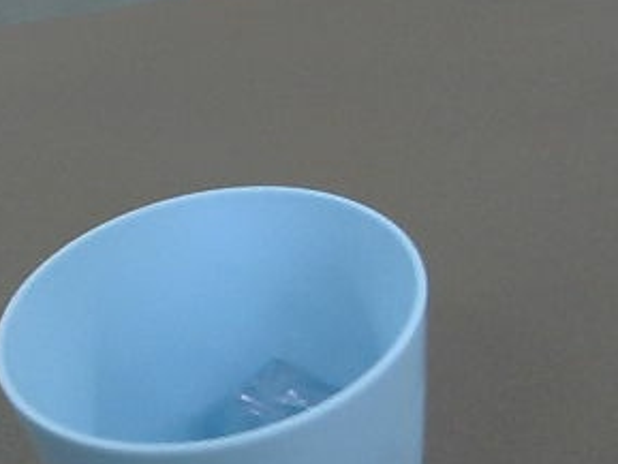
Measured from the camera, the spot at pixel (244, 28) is 0.533 meters away.
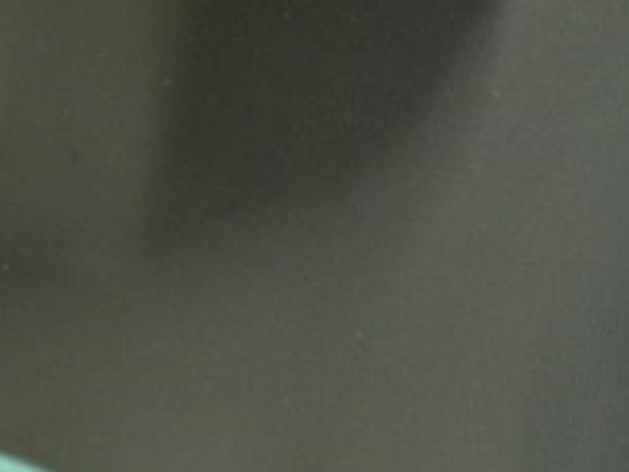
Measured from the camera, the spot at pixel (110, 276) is 0.187 meters away.
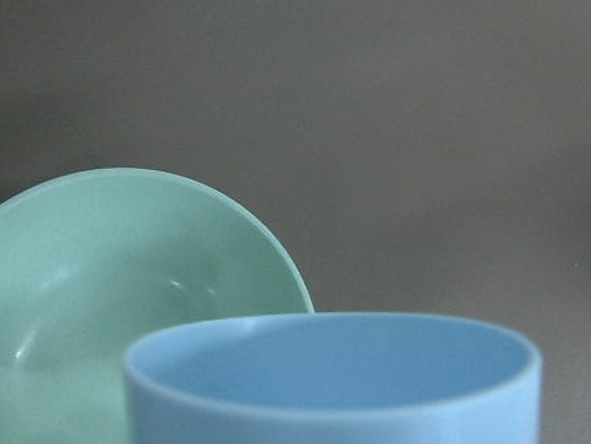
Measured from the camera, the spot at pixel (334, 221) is 0.297 meters away.
